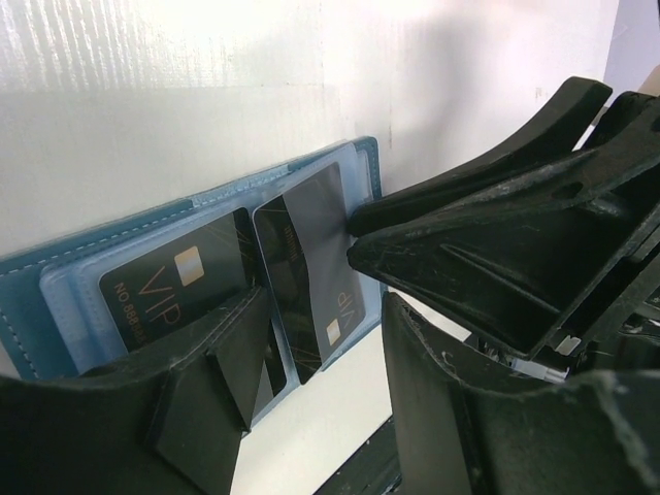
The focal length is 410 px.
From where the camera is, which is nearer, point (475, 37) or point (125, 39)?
point (125, 39)

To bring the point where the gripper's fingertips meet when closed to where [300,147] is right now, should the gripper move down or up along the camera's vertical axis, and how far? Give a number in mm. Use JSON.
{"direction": "up", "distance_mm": 58}

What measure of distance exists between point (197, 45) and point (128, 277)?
0.07 m

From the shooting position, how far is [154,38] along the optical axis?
0.11 meters

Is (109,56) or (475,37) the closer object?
(109,56)

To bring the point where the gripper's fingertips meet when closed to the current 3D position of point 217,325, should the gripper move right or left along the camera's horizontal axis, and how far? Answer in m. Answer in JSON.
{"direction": "left", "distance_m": 0.025}

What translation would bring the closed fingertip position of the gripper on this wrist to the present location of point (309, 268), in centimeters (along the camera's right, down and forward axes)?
(-0.6, -0.9, 2.1)

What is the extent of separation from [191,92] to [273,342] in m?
0.10

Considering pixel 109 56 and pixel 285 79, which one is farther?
pixel 285 79

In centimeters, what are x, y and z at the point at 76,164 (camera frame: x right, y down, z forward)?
(-6.7, -2.3, 10.5)

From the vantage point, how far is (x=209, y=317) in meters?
0.11

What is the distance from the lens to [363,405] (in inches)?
9.89

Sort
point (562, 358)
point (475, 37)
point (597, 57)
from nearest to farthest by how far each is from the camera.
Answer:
point (475, 37) → point (562, 358) → point (597, 57)

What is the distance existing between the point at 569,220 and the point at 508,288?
3.3 cm

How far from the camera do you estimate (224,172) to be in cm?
13.9

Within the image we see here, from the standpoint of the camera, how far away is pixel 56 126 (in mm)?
99

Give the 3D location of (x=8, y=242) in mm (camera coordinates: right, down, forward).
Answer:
(-80, -2, 97)

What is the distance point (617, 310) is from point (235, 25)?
16.7 centimetres

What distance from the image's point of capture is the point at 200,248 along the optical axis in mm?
130

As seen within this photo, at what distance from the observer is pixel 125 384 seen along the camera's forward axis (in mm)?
59

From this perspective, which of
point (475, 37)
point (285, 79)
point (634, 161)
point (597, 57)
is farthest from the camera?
point (597, 57)

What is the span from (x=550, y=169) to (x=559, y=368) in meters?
0.34

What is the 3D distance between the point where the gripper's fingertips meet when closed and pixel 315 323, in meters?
0.04

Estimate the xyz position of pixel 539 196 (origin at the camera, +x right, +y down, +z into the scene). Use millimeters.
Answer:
(72, -19, 141)

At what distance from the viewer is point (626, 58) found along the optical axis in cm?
55.0

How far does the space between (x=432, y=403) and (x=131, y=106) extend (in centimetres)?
10.8

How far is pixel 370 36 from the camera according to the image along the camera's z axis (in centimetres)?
17.9
